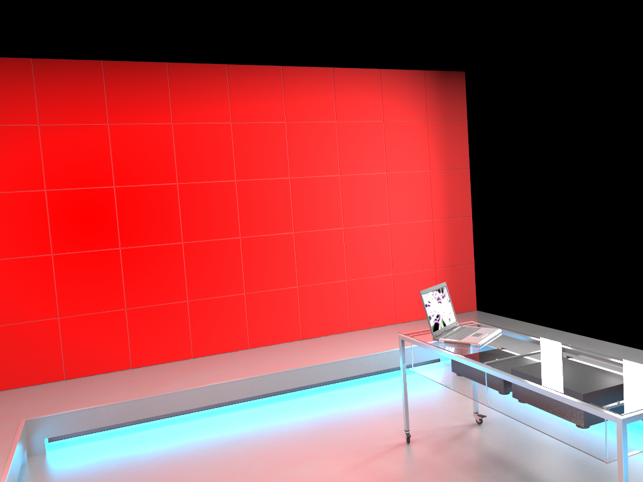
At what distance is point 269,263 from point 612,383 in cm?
321

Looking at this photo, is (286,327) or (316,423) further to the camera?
(286,327)

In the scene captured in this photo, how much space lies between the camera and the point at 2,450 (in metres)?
3.12

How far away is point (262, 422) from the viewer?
3.92 metres

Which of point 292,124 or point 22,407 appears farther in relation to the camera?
point 292,124

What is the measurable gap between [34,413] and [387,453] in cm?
233

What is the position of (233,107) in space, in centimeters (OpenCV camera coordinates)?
(-76, -116, 483)

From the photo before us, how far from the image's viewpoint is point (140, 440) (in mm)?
3741

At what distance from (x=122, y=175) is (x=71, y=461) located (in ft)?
7.10

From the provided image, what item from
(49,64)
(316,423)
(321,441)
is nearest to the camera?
(321,441)

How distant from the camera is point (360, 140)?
5.31 metres

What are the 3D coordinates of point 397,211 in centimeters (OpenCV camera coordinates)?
(75, -29, 550)

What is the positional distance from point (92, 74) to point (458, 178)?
140 inches

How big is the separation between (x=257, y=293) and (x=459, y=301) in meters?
2.20

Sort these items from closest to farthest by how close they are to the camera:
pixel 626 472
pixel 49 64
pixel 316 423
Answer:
pixel 626 472
pixel 316 423
pixel 49 64

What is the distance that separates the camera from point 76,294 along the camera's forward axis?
14.5ft

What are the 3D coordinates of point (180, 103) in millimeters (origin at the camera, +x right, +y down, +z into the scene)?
(-1178, -1152, 4655)

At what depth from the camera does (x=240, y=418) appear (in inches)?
158

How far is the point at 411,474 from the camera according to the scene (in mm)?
3037

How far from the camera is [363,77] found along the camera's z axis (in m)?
5.30

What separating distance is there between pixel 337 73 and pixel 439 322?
2887 mm

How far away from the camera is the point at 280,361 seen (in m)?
4.50

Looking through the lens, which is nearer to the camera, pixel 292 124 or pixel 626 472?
pixel 626 472
